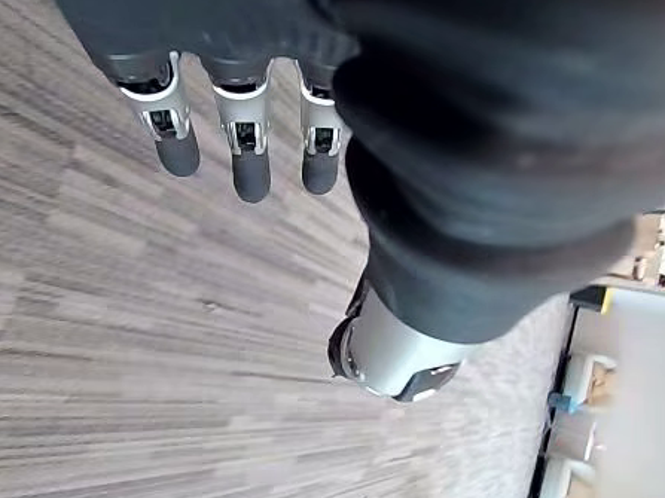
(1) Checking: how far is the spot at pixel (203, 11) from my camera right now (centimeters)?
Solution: approx. 7.8cm
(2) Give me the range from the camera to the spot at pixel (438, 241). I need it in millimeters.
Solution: approx. 70mm
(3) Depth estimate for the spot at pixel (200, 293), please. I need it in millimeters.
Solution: approx. 793mm
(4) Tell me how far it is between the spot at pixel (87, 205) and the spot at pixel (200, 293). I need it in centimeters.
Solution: approx. 25.7cm
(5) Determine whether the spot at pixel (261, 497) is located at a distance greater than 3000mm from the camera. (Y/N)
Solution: N
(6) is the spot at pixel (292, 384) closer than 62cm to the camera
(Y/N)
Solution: N
